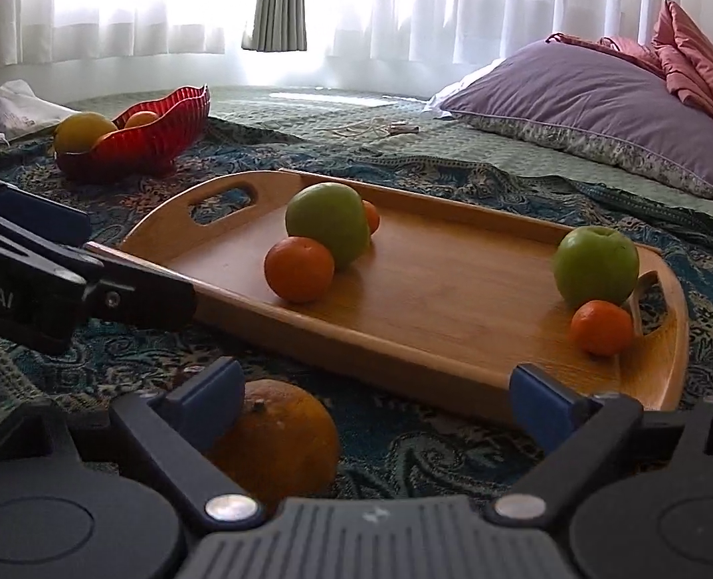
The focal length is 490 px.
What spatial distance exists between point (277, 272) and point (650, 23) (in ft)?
5.327

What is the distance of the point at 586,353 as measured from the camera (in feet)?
0.848

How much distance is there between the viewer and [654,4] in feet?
3.973

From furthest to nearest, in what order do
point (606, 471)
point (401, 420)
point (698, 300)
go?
point (698, 300) > point (401, 420) > point (606, 471)

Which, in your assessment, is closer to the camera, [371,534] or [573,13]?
[371,534]

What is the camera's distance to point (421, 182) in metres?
0.580

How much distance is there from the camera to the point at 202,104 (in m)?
0.540

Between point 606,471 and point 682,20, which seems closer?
point 606,471

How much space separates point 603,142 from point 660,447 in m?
0.935

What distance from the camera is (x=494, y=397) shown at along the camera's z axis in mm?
206

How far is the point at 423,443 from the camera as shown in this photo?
0.205 metres

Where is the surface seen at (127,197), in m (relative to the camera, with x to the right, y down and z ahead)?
(-0.240, -0.092, 0.472)

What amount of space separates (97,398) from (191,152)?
551mm

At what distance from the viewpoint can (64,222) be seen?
7.47 inches

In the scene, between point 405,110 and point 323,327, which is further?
point 405,110

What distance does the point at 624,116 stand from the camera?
0.831 meters

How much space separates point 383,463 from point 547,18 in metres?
1.703

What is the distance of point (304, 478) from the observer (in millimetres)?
155

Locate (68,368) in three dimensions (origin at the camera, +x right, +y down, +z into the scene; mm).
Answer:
(-146, 43, 221)

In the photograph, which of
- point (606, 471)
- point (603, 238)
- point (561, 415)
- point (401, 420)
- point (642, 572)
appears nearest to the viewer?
point (642, 572)

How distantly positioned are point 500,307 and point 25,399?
273 millimetres

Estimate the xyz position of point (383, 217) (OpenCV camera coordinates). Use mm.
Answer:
(24, -64, 438)

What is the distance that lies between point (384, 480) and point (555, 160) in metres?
0.818
